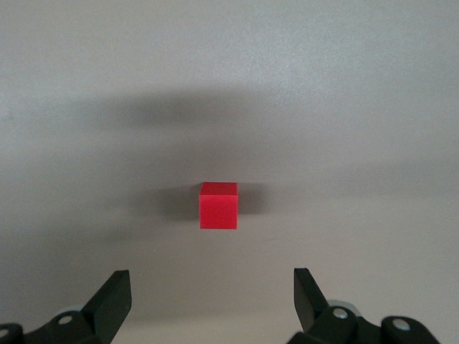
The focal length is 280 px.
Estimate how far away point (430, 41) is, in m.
0.244
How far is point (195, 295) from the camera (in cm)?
32.4
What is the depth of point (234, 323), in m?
0.336
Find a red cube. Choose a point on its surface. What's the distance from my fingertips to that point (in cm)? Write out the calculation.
Where the fingertips would meet: at (212, 274), depth ≈ 16.4 cm
Red cube: at (217, 196), depth ≈ 25.5 cm
Forward = object depth − fingertip depth = 25.5 − 16.4 = 9.1 cm
Right of the fingertips ≈ -0.2 cm
Down from the fingertips ≈ -3.8 cm
Distance = √(forward² + right² + down²) = √(9.1² + (-0.2)² + (-3.8)²) = 9.9 cm
